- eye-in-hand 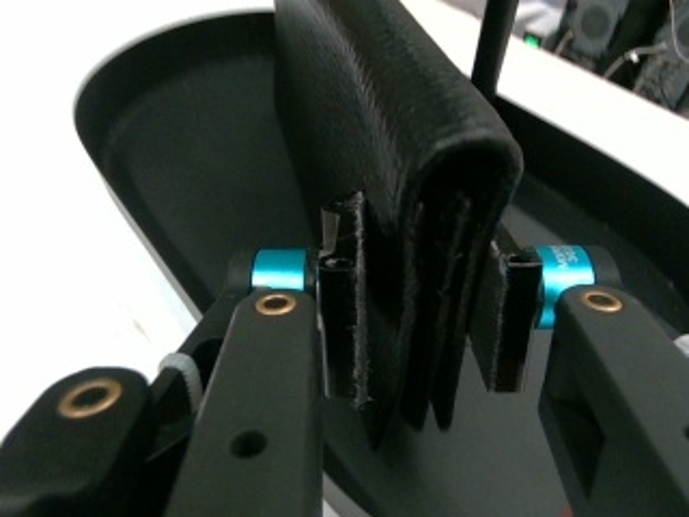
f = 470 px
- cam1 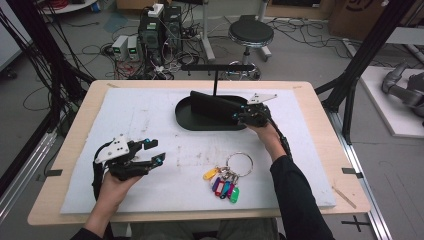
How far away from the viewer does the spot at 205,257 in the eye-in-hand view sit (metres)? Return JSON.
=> {"value_m": 0.18}
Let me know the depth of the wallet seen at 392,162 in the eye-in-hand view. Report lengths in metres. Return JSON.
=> {"value_m": 0.09}
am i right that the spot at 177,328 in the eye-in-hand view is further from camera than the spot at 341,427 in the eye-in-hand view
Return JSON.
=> {"value": true}
